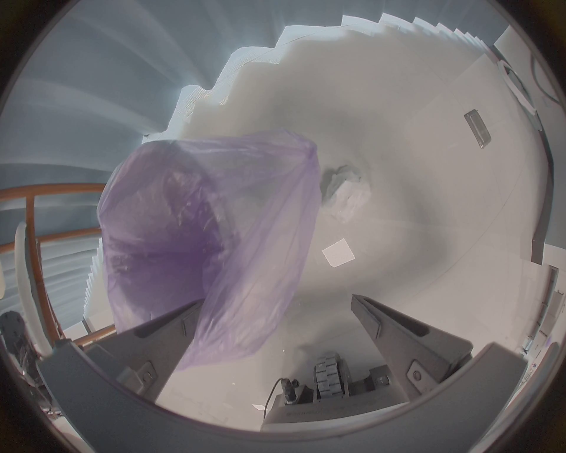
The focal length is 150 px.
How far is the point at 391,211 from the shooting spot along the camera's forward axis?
294 mm

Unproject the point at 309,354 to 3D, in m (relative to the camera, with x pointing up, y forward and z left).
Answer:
(-0.369, 0.358, -0.080)

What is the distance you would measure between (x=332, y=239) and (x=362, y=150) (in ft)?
0.688

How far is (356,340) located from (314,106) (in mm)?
608

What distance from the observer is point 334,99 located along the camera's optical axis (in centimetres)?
29.0

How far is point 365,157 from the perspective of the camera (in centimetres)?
29.4

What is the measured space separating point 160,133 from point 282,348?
0.762 meters

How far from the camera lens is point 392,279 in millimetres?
304

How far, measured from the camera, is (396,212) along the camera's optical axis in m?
0.292

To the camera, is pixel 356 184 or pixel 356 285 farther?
pixel 356 285

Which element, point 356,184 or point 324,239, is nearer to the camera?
point 356,184

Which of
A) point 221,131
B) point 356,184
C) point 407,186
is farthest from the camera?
point 221,131

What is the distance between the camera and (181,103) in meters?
0.359

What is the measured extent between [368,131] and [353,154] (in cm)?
7.4

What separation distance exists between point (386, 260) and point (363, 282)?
7.3cm

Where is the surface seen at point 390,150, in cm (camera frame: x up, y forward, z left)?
(17.6, 28.1, -24.8)

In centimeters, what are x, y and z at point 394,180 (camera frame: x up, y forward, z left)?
(10.5, 28.6, -25.2)

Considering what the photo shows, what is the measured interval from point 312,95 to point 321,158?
0.172 m

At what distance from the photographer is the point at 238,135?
0.339 meters

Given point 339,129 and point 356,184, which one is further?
point 339,129

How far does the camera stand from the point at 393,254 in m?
0.300

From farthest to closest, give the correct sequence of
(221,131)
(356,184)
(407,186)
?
(221,131) > (407,186) > (356,184)

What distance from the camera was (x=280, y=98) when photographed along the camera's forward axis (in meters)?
0.313
